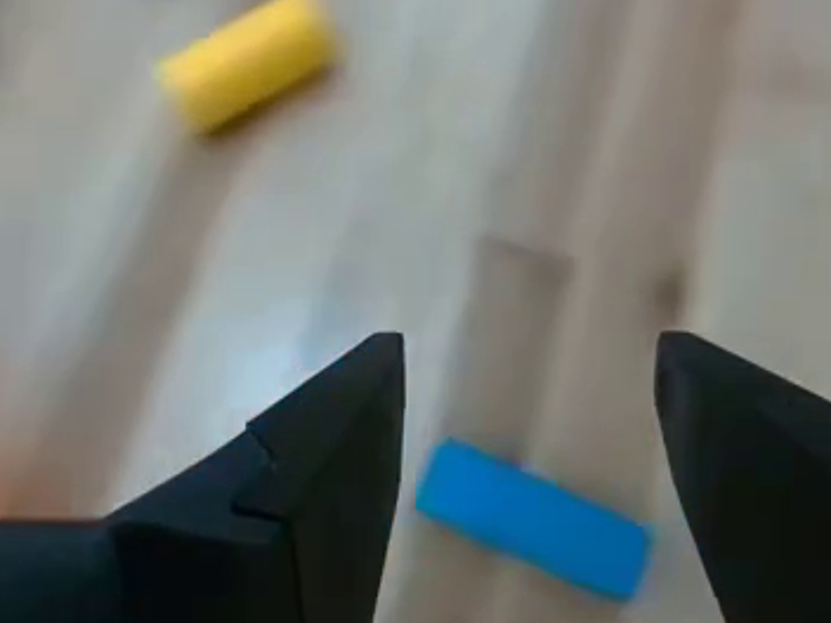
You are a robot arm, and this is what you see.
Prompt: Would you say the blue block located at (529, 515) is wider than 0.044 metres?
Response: no

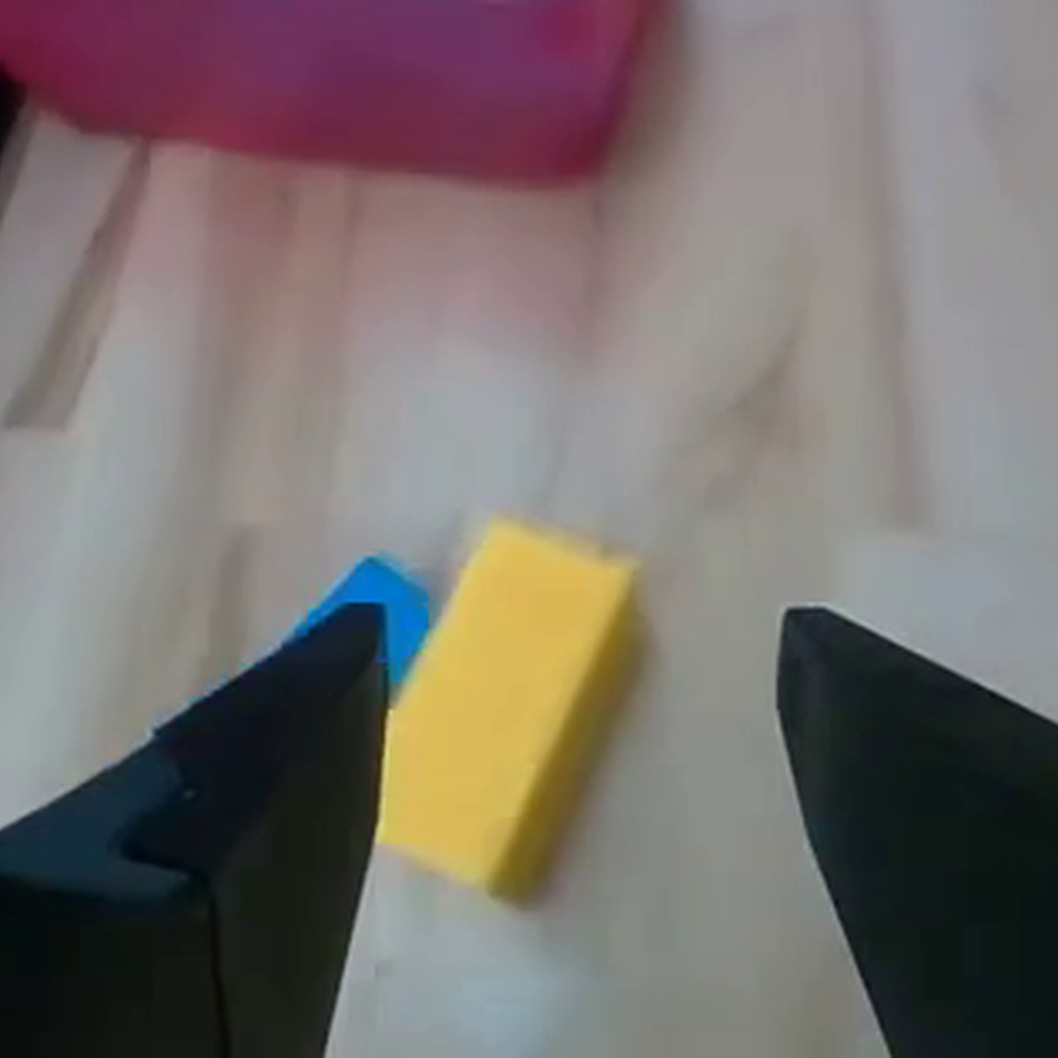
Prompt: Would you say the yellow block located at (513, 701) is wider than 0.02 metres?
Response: yes

